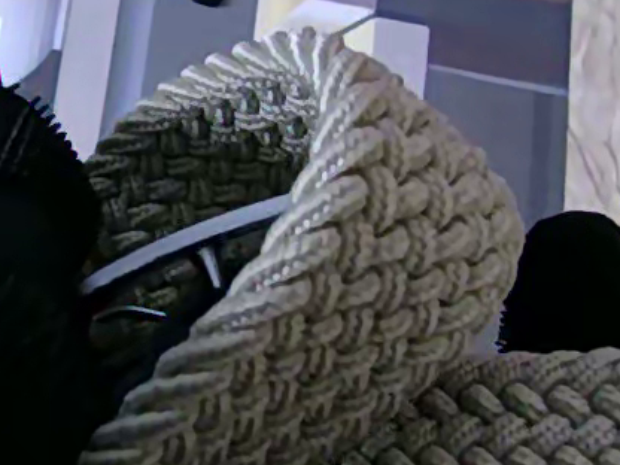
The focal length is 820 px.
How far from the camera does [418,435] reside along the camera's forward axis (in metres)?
0.090

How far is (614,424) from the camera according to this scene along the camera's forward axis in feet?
0.302

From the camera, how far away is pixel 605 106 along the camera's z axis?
0.448 m

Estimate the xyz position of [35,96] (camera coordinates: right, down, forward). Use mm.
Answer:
(-142, -70, 405)

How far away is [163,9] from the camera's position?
43.2 centimetres

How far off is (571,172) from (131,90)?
24.7 centimetres

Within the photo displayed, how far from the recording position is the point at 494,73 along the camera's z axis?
19.08 inches

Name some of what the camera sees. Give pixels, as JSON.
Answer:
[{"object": "braided belt", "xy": [409, 418]}]

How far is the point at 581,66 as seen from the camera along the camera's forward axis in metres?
0.478

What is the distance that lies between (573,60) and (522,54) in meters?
0.028

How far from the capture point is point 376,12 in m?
0.468

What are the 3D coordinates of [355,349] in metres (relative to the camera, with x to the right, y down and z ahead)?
(0.004, 0.012, 0.083)

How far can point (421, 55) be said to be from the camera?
472 millimetres
